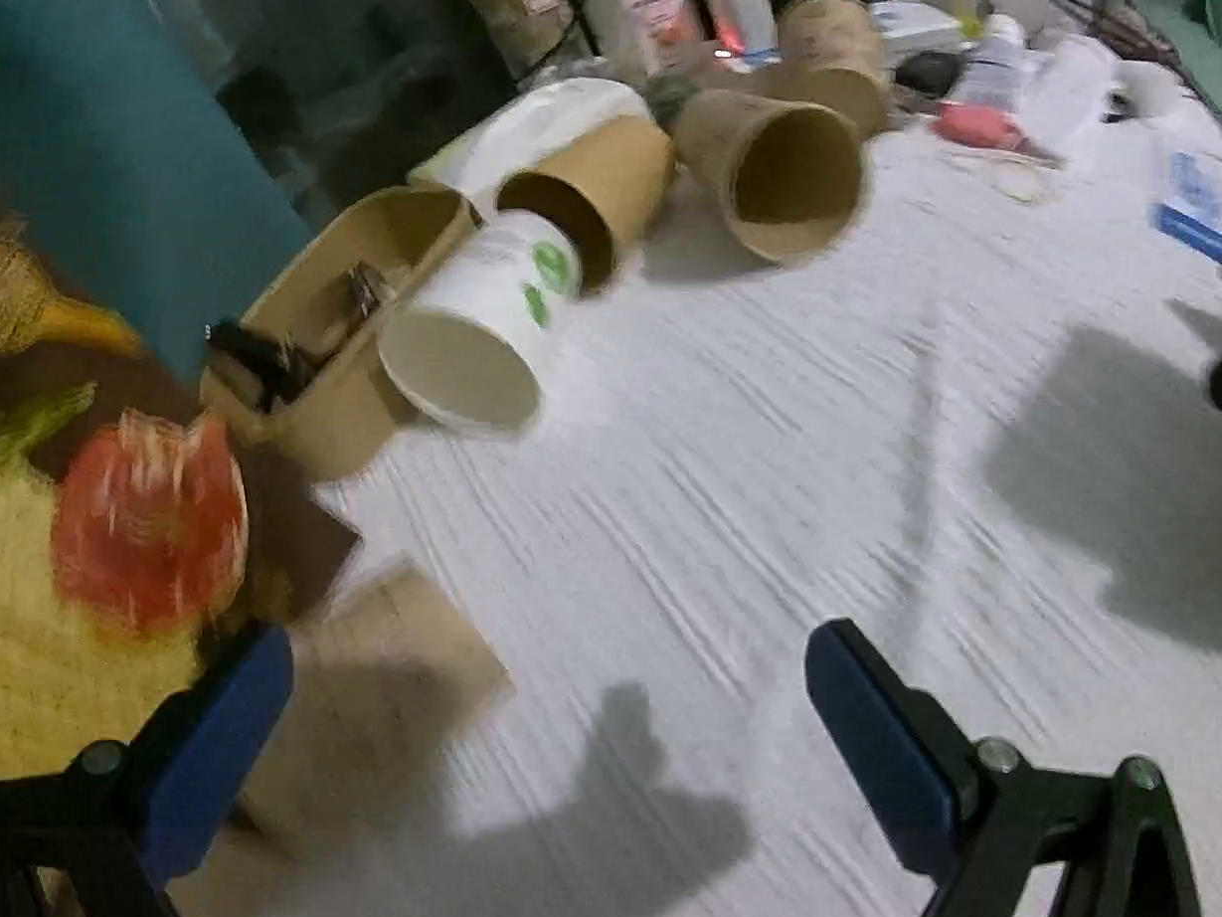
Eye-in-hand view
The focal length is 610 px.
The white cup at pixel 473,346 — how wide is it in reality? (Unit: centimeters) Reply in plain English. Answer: Maybe 6.2 cm.
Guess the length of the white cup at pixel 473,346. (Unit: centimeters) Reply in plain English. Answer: I'd guess 10.0 cm.
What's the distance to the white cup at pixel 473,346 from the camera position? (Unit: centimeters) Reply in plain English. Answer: The white cup at pixel 473,346 sits about 23.5 cm away.
